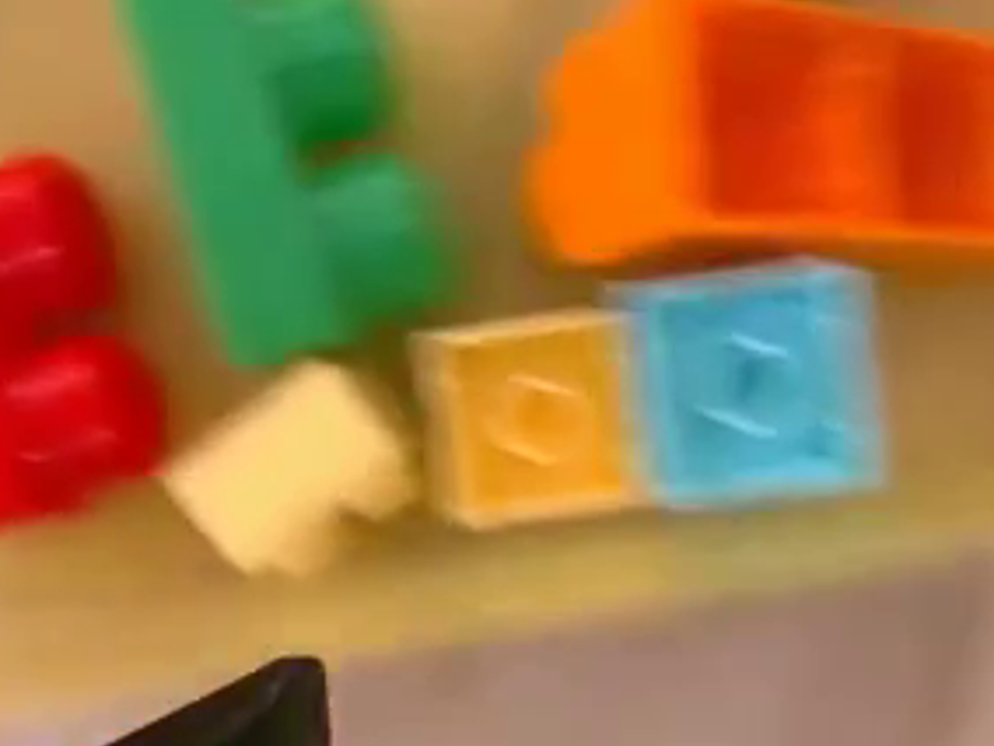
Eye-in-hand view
Supposing the image were spun a quarter turn four times, would the long orange block @ column 848, row 131 lie to the right or left of the yellow square block @ column 526, row 418?
Right.
To tow the long orange block @ column 848, row 131 closer to the centre of the photo, which side of it should the rope be tied to, right or left?
Left.
Looking at this photo, which side of the light-blue square block @ column 750, row 387 holds the cream block @ column 288, row 464, right or left?
Left.
Putting the yellow square block @ column 526, row 418 into the spot the green block @ column 278, row 148 currently occupies means moving it which way in the image, left or right?
Left.
A vertical line starts at the photo's centre and slides sideways. To reach a side edge without ever crossing the cream block @ column 288, row 464, which way should it slide, left or right?
Right.
Panning which way, left or right, would be sensible if you want the green block @ column 278, row 148 centred in the shot?
Left.
